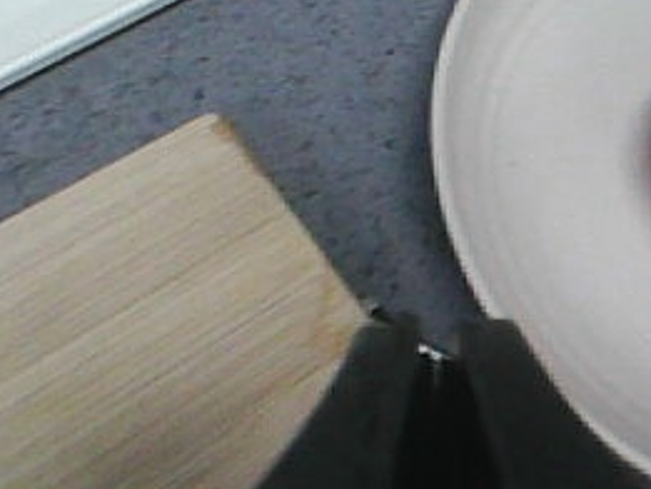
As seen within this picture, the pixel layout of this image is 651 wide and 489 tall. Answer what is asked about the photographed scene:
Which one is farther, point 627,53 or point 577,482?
point 627,53

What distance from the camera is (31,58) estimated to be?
0.323 meters

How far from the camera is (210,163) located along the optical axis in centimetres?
31.2

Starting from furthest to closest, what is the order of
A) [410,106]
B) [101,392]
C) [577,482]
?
[410,106] > [101,392] > [577,482]

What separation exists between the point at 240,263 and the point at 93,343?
0.126 ft

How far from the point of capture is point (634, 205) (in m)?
0.336

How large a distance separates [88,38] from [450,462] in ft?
0.781

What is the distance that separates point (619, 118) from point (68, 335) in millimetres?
163

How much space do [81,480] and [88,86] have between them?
0.108 m

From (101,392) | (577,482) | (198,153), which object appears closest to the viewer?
(577,482)

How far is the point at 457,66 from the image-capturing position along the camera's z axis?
1.058 ft

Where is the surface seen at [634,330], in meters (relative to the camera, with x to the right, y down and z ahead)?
(0.082, 0.023, 0.323)

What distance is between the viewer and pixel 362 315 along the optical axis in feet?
0.992

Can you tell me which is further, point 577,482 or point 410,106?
point 410,106

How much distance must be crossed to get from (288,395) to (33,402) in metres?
0.057

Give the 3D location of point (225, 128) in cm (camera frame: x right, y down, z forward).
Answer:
(-2.6, -3.0, 31.6)

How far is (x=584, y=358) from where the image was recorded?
0.318 meters

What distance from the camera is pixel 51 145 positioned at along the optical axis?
328mm

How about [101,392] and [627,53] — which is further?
[627,53]

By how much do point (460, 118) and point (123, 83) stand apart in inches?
3.63

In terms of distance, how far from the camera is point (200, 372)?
0.962ft

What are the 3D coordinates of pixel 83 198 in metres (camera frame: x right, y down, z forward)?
(-0.059, -0.012, 0.306)

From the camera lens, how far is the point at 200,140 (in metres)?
0.314
